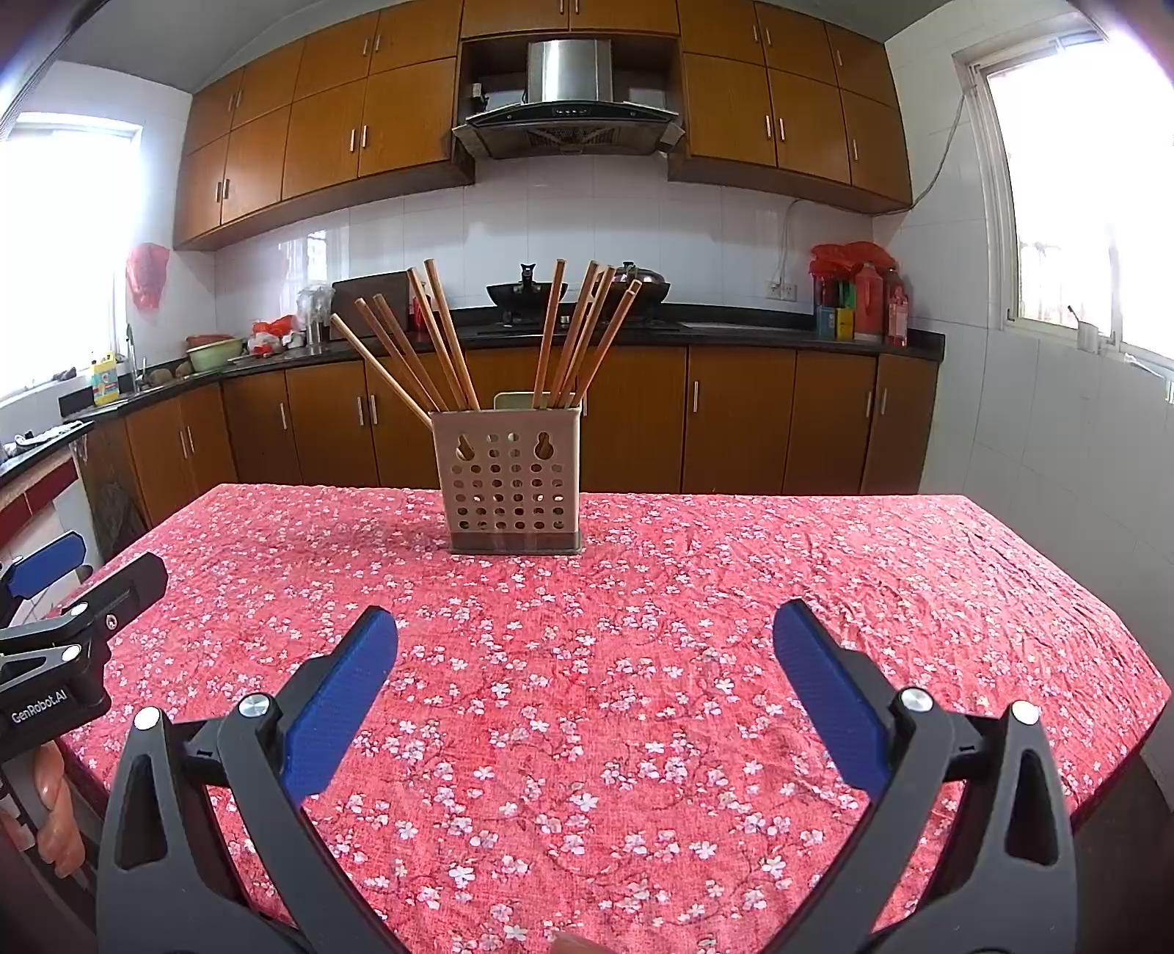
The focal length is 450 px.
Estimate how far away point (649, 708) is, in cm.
24.9
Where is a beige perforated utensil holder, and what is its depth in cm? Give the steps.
Position in the image: (507, 465)
Opposite edges: (504, 392), (507, 553)
Size in pixels = √((507 - 504)² + (553 - 392)²) = 161 px
Actual size ≈ 15.2 cm
Distance from the camera = focal length · actual size / size in pixels = 450 · 15.2 / 161 = 42.5 cm
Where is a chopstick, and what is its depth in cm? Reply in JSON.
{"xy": [344, 332], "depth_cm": 33.1}
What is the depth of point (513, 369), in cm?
145.6
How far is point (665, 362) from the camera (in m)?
1.46
